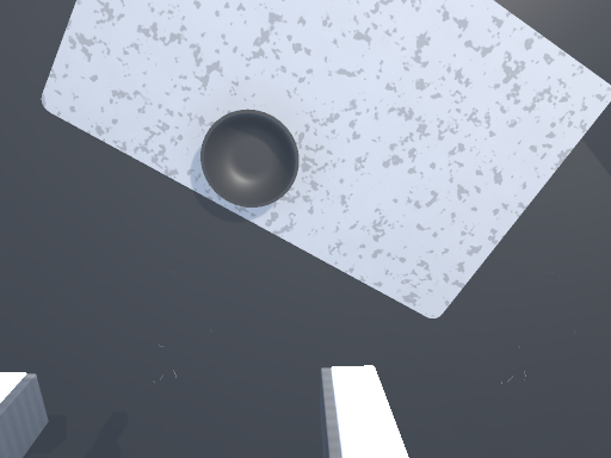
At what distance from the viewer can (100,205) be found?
1.358 ft

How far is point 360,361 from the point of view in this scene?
47.5 centimetres

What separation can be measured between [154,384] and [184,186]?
0.238 m

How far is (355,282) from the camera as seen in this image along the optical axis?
0.442 m

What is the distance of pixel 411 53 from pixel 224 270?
270mm

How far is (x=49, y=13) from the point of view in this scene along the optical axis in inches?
14.09

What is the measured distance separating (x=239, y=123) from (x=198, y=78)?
5.3 centimetres

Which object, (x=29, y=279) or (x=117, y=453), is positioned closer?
(x=29, y=279)

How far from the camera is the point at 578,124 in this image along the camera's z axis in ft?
1.274

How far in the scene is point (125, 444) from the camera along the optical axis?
0.514 metres

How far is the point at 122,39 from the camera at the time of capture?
36.4 cm

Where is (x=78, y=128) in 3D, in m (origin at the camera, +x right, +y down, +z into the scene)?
(-0.208, -0.092, 0.389)

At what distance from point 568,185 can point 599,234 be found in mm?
65

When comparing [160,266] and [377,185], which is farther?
[160,266]

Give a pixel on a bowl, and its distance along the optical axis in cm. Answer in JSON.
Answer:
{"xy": [250, 158], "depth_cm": 39.4}

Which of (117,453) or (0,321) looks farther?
(117,453)

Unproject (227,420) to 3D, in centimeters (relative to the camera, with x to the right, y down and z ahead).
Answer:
(-9.2, 22.6, 50.2)

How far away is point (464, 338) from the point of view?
0.465m
